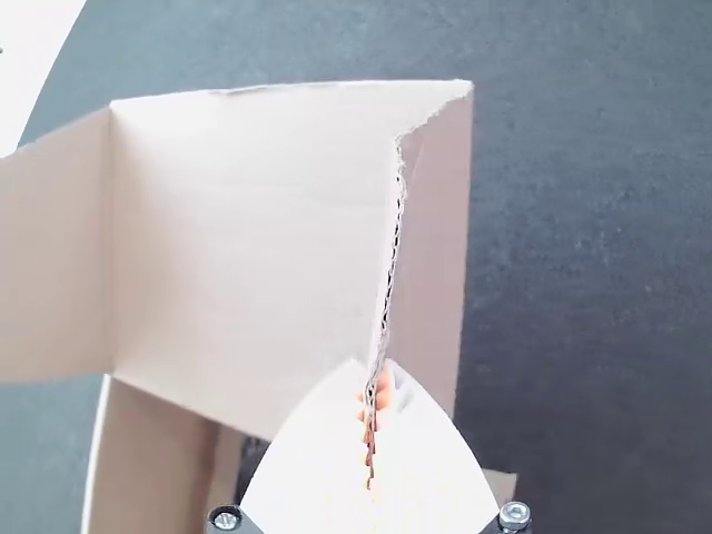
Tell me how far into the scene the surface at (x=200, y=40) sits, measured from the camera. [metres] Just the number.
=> 0.428
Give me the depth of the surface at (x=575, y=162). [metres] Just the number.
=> 0.280
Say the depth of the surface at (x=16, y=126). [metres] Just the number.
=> 0.552
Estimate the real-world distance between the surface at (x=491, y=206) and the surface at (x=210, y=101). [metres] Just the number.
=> 0.148
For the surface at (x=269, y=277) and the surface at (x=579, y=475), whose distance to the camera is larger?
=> surface at (x=579, y=475)
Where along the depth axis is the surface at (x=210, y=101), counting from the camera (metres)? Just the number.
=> 0.211
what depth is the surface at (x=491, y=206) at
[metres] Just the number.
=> 0.294
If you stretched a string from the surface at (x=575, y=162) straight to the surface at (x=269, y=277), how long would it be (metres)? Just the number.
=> 0.164
